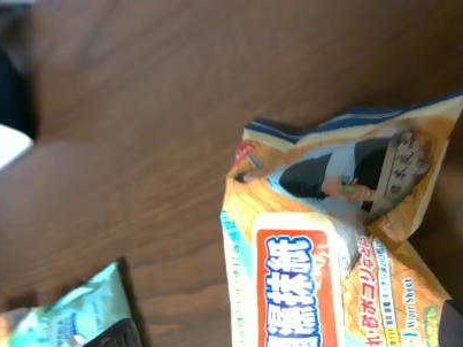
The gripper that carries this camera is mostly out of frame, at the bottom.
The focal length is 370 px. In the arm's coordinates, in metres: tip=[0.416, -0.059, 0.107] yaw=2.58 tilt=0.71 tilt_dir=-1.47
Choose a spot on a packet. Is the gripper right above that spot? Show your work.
Packet: pixel (339, 294)
Going straight down, the gripper lands at: (354, 306)
Error right in the image: about -0.006 m
Error up in the image: about 0.004 m
Image right, in the arm's axes = (cos(yaw), sin(yaw)) = (cos(2.58), sin(2.58)) = (-0.846, 0.533)
Image up, in the arm's axes = (-sin(yaw), cos(yaw)) = (-0.533, -0.846)
Move = error right * image right + error up * image up = -0.006 * (-0.846, 0.533) + 0.004 * (-0.533, -0.846) = (0.003, -0.007) m
New position = tip + move = (0.416, -0.059) + (0.003, -0.007) = (0.419, -0.066) m
Length of the move = sqrt(0.003^2 + (-0.007)^2) = 0.008 m
Lined up (within 0.02 m)? 0.008 < 0.02, so yes
